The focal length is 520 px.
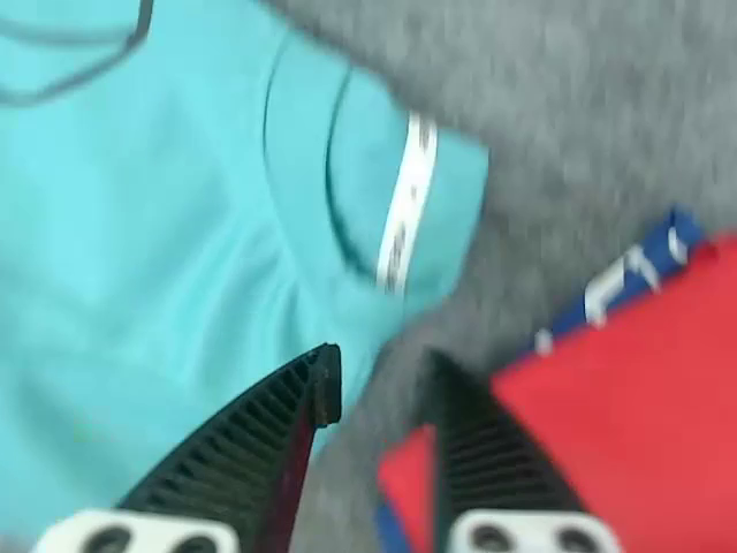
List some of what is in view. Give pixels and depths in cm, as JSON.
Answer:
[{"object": "red shirt", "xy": [622, 438], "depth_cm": 17.8}, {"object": "blue garment", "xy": [662, 236], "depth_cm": 20.3}, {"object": "collar", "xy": [403, 202], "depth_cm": 18.7}]

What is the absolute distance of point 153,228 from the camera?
18.5 centimetres

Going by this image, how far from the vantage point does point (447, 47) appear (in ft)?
0.611

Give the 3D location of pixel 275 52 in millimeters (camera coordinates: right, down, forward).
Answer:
(-30, -75, 179)

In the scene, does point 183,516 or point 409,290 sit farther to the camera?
point 409,290

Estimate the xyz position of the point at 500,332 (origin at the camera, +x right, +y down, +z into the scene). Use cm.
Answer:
(5.5, 2.4, 21.1)

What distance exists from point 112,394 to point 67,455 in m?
0.030

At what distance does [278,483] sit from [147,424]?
13.1 cm

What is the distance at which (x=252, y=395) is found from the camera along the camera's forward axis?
4.33 inches

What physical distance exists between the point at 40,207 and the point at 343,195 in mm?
104

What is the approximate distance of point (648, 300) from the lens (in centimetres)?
19.0

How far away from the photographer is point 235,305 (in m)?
0.194

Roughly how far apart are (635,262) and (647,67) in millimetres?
74

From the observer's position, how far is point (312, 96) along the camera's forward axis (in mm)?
181

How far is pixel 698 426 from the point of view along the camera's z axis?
182mm

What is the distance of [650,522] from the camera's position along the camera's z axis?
0.179 m

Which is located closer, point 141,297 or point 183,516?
point 183,516
